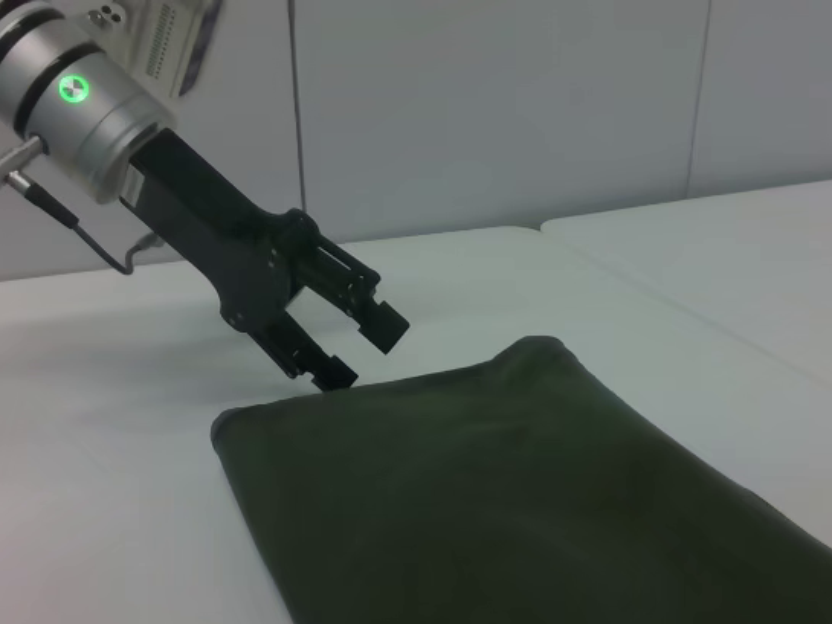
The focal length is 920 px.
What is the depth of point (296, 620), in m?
0.353
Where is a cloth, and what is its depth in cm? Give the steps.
Pixel: (498, 556)
Edge pixels: (252, 535), (806, 535)
Apparent size = 806 - 252 = 554 px
Real size ≈ 23.8 cm
Distance from the camera = focal length × real size / apparent size = 920 × 23.8 / 554 = 39.5 cm
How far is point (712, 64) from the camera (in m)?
0.872
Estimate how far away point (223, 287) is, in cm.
47.7
